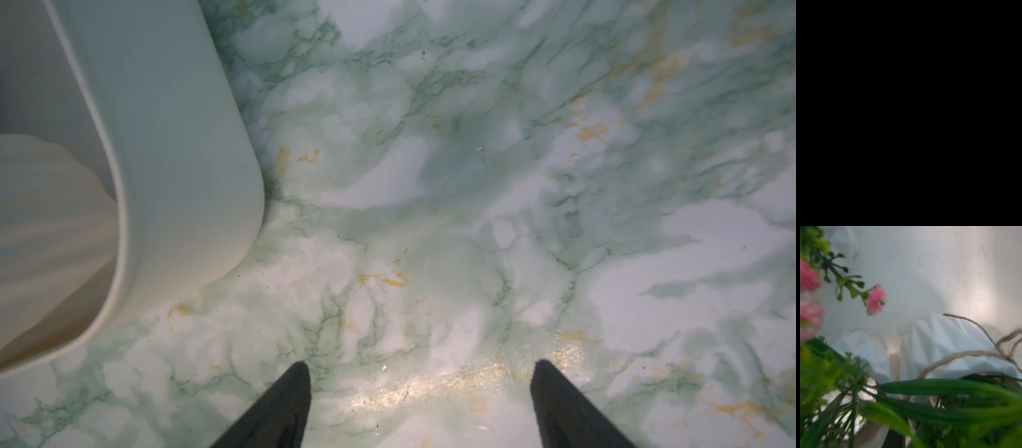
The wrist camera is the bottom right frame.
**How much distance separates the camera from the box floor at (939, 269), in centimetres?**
16 centimetres

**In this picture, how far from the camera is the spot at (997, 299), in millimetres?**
187 millimetres

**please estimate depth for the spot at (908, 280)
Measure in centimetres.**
16 centimetres

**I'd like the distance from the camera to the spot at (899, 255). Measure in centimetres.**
15 centimetres

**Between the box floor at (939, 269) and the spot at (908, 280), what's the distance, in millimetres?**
42 millimetres

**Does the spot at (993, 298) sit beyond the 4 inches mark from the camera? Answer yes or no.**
yes

